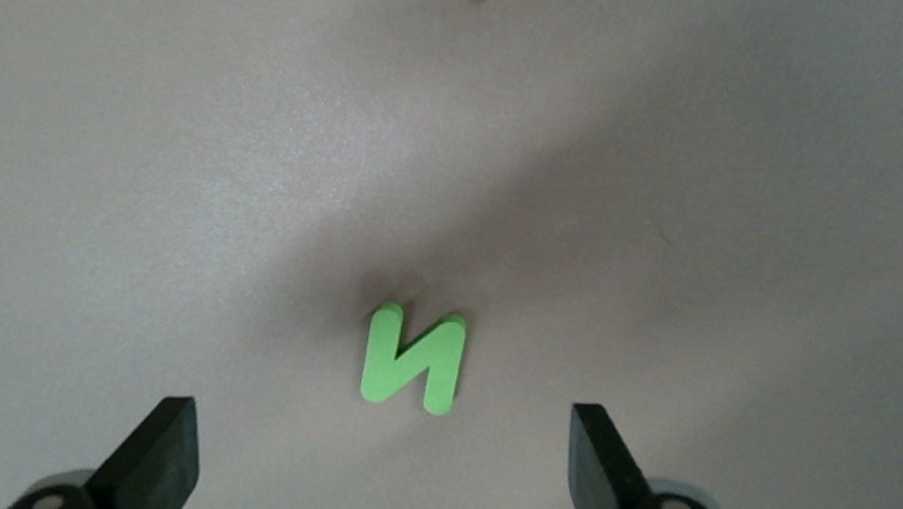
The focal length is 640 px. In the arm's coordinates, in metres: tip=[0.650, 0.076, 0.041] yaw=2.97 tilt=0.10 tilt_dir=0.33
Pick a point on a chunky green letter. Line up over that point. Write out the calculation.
Chunky green letter: at (435, 351)
Spot straight below the gripper: (402, 371)
Gap right in the picture: about 0.011 m
Gap up in the picture: about 0.007 m
Picture right, in the arm's axes = (cos(yaw), sin(yaw)) = (cos(2.97), sin(2.97)) = (-0.985, 0.171)
Picture up, in the arm's axes = (-sin(yaw), cos(yaw)) = (-0.171, -0.985)
Move = gap right * picture right + gap up * picture up = 0.011 * (-0.985, 0.171) + 0.007 * (-0.171, -0.985) = (-0.012, -0.005) m
Target = tip + move = (0.650, 0.076) + (-0.012, -0.005) = (0.638, 0.071) m
Length of the move = sqrt((-0.012)^2 + (-0.005)^2) = 0.013 m
Lined up before moving (within 0.02 m)? 0.013 < 0.02, so yes
